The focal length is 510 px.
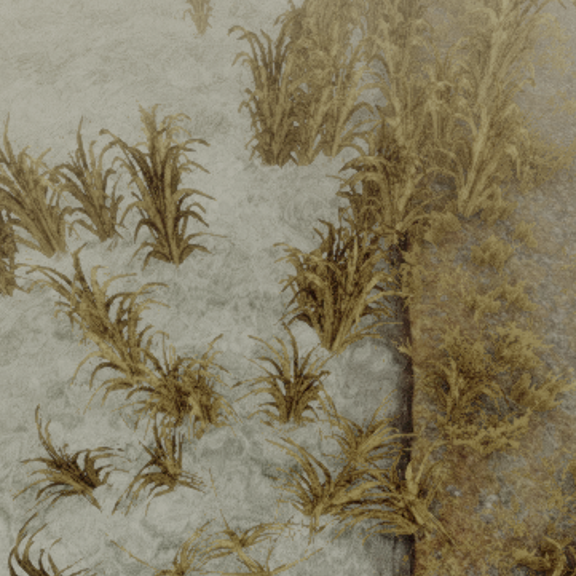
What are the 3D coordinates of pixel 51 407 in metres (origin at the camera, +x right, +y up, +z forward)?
(-2.38, -1.21, 5.01)

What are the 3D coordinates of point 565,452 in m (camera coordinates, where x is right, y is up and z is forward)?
(2.55, -1.52, 4.75)

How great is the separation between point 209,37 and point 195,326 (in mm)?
5420

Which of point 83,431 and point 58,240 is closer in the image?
point 83,431

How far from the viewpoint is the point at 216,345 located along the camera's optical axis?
5496mm

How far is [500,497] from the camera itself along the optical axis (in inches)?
177

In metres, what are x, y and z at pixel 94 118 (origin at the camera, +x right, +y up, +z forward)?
(-2.79, 2.42, 7.32)

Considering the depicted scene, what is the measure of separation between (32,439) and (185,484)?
5.48ft

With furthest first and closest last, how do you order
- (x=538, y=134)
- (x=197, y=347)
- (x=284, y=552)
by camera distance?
1. (x=538, y=134)
2. (x=197, y=347)
3. (x=284, y=552)

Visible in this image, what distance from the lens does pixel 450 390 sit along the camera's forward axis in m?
4.55

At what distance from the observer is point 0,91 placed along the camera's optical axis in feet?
24.7

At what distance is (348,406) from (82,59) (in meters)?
6.77

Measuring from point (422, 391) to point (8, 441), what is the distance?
13.4ft

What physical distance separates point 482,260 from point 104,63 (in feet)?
21.0

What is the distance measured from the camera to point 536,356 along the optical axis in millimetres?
4869

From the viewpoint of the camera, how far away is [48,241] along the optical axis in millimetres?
5587

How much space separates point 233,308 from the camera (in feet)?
18.9

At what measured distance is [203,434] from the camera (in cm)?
479

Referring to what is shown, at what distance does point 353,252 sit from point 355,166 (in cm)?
124

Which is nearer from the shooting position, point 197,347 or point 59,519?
point 59,519

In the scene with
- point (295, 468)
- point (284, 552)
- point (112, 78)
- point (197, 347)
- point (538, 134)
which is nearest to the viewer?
point (284, 552)

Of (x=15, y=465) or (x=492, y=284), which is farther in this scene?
(x=492, y=284)

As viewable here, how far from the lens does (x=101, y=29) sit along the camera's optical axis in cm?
850
